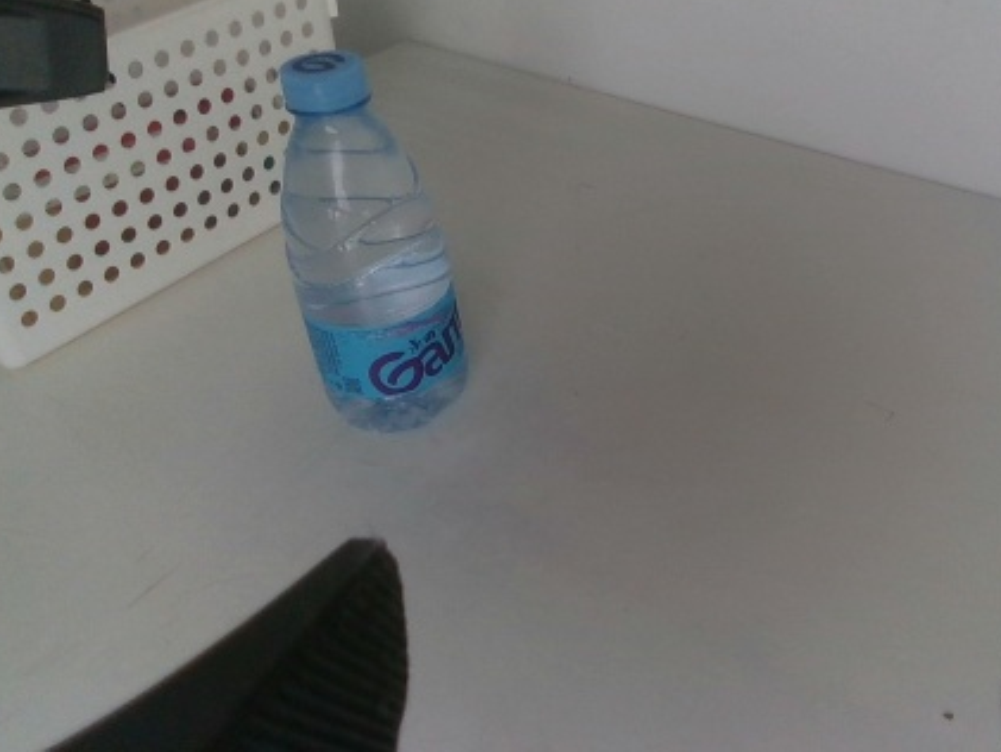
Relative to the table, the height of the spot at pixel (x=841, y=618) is 0 inches.
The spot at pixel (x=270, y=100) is 3 inches above the table.
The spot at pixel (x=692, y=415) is 0 inches above the table.
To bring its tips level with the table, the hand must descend 8 inches.
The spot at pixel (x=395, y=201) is 4 inches above the table.
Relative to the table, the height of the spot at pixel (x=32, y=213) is 3 inches.
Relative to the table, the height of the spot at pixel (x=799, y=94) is 2 inches.
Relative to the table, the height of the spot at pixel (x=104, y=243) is 2 inches.
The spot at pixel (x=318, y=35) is 4 inches above the table.
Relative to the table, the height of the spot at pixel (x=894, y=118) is 2 inches.
